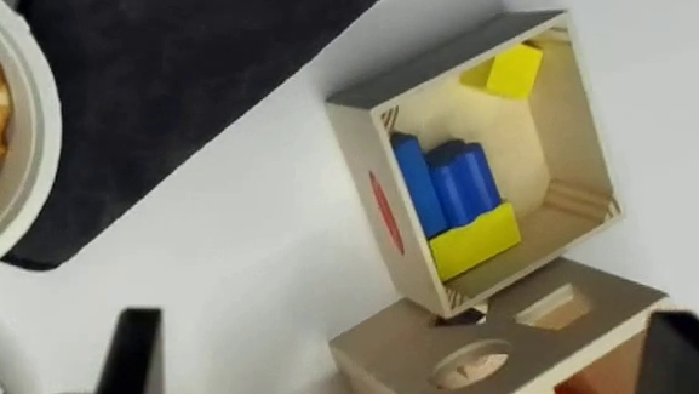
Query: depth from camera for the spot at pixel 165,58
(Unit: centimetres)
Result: Around 47.3cm
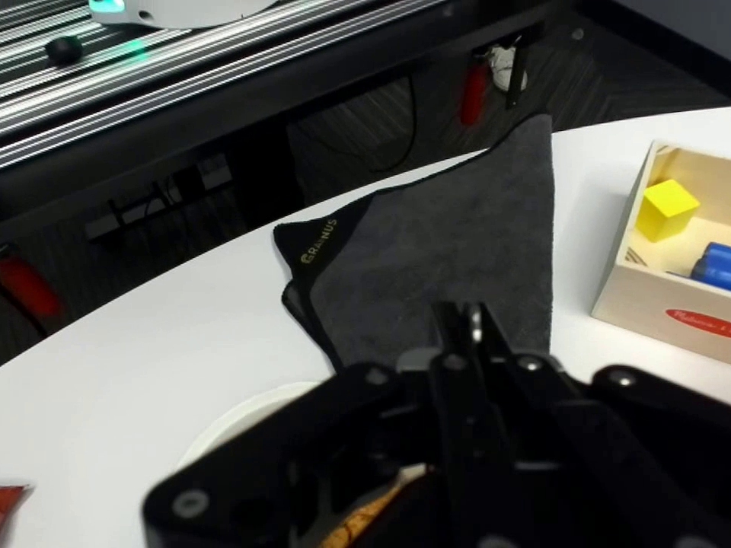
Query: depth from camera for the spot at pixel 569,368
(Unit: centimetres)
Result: Around 37.3cm
